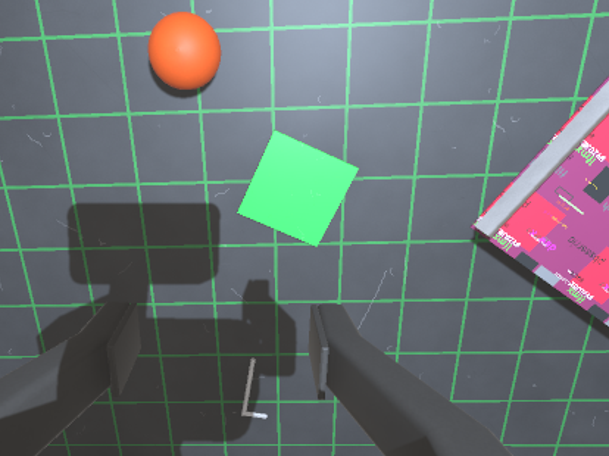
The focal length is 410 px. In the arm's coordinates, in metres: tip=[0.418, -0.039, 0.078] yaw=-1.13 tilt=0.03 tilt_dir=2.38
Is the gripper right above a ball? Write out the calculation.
Ball: pixel (184, 50)
Where the gripper would land: (245, 203)
Error right in the picture: about -0.030 m
Error up in the picture: about 0.091 m
Picture right, in the arm's axes = (cos(yaw), sin(yaw)) = (cos(-1.13), sin(-1.13)) = (0.427, -0.904)
Picture up, in the arm's axes = (-sin(yaw), cos(yaw)) = (0.904, 0.427)
Move = error right * picture right + error up * picture up = -0.030 * (0.427, -0.904) + 0.091 * (0.904, 0.427) = (0.069, 0.066) m
Target = tip + move = (0.418, -0.039) + (0.069, 0.066) = (0.487, 0.027) m
Length of the move = sqrt(0.069^2 + 0.066^2) = 0.095 m
Lined up (within 0.02 m)? 0.095 >= 0.02, so no
